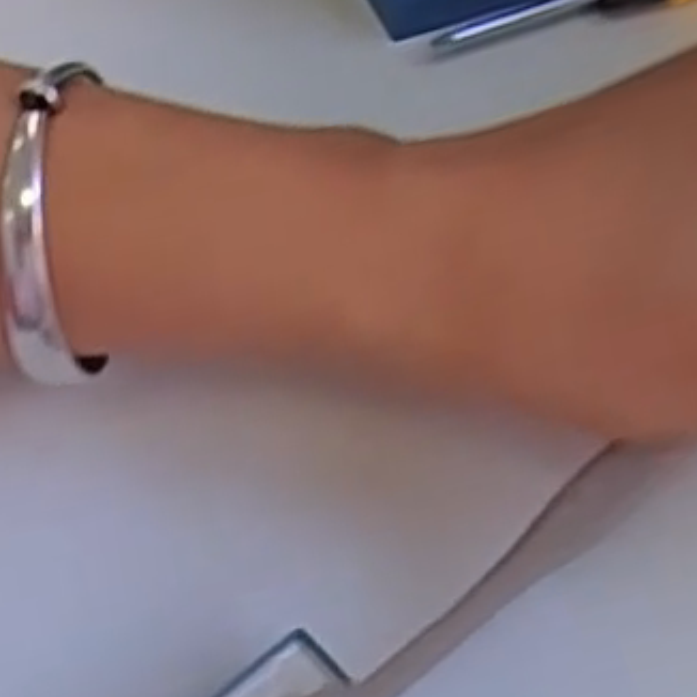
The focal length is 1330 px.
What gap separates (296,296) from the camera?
226 mm

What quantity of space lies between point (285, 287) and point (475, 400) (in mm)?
38

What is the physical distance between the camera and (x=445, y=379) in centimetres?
23.0

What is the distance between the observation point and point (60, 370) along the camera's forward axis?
258 millimetres

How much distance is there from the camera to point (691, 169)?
224 mm

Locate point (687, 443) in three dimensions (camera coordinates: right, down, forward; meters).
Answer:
(0.057, 0.016, 0.232)

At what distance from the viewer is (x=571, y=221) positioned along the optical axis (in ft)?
0.736

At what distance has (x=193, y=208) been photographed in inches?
8.88

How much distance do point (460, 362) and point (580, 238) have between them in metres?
0.028

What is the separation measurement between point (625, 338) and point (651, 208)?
0.021 meters

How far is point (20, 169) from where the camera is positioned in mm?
240

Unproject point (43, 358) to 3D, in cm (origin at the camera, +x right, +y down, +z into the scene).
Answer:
(-5.9, 0.2, 25.5)

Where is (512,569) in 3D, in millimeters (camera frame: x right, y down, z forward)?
(28, 38, 230)

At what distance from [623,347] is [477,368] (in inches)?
0.93

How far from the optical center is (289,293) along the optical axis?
0.741 feet

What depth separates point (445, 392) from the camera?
0.758 ft
